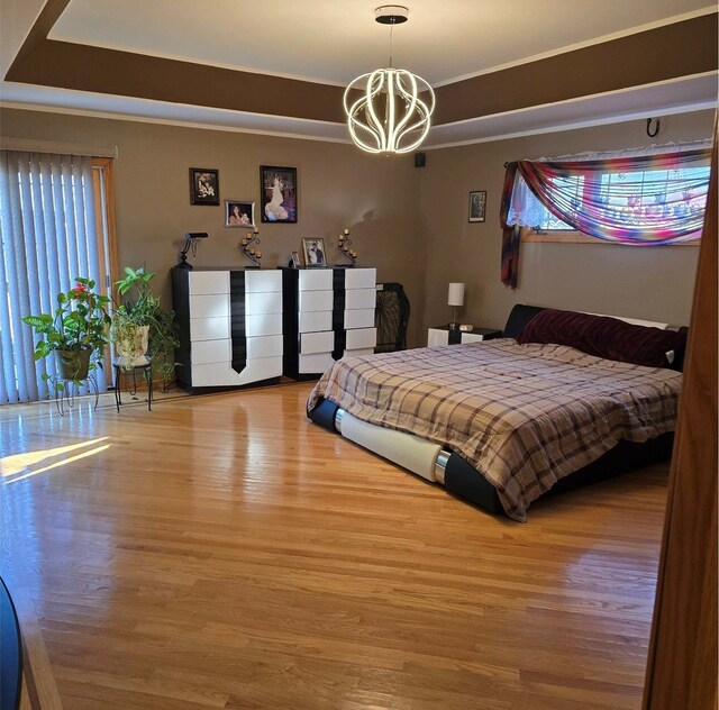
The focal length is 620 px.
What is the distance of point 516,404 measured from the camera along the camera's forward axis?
11.3ft

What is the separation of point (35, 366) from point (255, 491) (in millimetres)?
2609

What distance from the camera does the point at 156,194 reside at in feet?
17.5

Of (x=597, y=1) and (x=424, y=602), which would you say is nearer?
(x=424, y=602)

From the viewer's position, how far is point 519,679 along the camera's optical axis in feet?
6.70

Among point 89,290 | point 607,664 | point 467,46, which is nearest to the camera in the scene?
point 607,664

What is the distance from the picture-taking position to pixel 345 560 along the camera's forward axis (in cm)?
276

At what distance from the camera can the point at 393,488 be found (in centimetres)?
355

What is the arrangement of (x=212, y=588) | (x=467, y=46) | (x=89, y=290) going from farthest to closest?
(x=89, y=290) > (x=467, y=46) > (x=212, y=588)

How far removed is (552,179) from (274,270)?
8.41 ft

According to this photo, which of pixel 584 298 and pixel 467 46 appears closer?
pixel 467 46

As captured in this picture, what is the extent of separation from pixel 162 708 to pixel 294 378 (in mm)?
4228

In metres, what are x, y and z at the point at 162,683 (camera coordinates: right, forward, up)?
(-0.63, 1.99, -1.06)

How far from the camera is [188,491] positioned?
343cm

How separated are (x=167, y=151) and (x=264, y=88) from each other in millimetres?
1057

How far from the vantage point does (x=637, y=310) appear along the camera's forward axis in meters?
4.88

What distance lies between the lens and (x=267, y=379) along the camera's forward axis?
5.77 metres

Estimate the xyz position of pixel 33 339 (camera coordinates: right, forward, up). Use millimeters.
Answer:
(-2591, 4898, 120)

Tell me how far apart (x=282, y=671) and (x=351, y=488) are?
1516 mm

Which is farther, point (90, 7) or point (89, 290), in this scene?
point (89, 290)

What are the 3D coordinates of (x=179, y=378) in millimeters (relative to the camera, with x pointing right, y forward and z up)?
(-1647, 5637, -210)

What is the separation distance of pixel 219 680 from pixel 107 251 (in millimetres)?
4062

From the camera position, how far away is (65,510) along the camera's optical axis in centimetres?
317
